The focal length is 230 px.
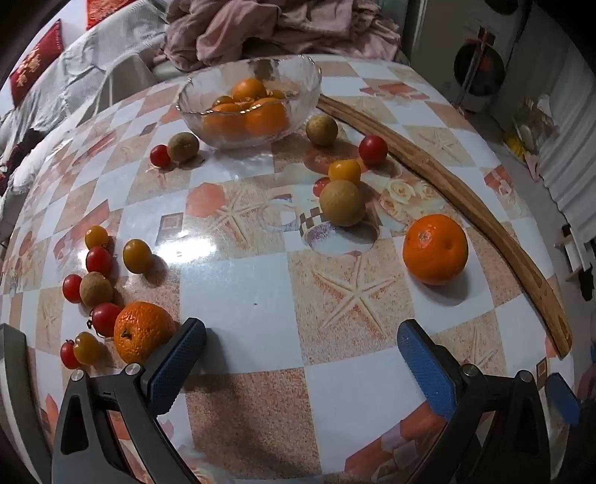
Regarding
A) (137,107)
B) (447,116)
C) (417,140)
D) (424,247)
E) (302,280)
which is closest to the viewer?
(424,247)

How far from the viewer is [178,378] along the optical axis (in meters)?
0.076

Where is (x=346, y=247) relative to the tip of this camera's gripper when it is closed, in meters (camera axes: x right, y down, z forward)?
(0.027, -0.038, 0.000)

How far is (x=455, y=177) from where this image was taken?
0.476ft

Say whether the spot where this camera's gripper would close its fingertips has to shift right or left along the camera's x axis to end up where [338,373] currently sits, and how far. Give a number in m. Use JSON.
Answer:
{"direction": "right", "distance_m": 0.019}

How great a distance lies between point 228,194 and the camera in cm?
14.9

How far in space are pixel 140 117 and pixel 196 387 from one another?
0.336m

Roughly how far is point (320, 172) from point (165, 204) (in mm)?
117

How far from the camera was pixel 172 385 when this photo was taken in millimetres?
70

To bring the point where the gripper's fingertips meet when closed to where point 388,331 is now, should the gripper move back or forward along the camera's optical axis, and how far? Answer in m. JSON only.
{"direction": "back", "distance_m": 0.021}

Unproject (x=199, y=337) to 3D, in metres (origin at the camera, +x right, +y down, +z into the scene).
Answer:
(-0.050, 0.041, 0.100)

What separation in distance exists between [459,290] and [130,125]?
40.1cm

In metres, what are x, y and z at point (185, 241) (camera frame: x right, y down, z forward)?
(-0.073, -0.008, 0.134)

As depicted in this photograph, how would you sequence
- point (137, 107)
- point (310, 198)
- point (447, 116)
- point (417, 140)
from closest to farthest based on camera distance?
1. point (310, 198)
2. point (417, 140)
3. point (447, 116)
4. point (137, 107)

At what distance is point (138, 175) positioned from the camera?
164 millimetres

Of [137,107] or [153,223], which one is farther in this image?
[137,107]

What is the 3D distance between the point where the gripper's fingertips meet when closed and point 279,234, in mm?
48

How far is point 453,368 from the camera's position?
0.063 metres

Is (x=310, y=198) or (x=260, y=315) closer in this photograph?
(x=260, y=315)

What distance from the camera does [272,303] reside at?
117mm

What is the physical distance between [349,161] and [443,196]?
8.2 cm

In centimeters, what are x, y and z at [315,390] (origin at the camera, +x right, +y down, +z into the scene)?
(0.7, 6.6, 9.7)

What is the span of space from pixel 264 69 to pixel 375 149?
0.505ft

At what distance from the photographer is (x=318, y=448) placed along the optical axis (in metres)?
0.083

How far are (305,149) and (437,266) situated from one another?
129 mm

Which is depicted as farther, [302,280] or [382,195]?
[382,195]

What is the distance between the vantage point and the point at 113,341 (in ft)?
0.338
